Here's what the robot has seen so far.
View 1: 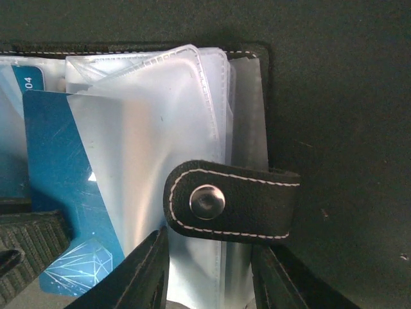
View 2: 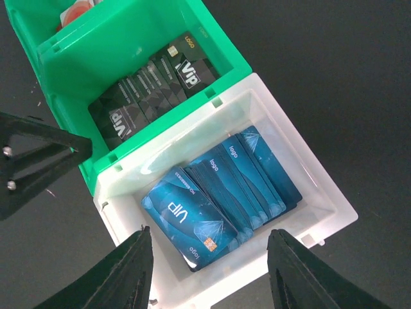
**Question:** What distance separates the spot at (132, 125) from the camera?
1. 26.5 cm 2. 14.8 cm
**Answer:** 1

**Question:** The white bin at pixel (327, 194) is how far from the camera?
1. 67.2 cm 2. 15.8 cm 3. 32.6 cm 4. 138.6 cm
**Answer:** 2

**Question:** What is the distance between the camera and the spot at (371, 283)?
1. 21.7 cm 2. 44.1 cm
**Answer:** 1

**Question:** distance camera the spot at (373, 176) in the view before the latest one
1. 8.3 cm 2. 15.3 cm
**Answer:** 1

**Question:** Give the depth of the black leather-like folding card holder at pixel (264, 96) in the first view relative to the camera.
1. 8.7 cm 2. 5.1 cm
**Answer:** 1

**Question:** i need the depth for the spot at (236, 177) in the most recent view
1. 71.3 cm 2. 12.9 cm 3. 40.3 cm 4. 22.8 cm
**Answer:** 4

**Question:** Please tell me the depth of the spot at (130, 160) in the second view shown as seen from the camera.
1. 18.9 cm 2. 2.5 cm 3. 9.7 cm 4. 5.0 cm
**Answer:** 1

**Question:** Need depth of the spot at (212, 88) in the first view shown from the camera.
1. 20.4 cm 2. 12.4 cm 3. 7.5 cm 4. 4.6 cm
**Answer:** 3

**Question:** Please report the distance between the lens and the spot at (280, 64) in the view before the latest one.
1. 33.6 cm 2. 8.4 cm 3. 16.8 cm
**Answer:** 2

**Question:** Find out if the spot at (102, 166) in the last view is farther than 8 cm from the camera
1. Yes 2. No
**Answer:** 1

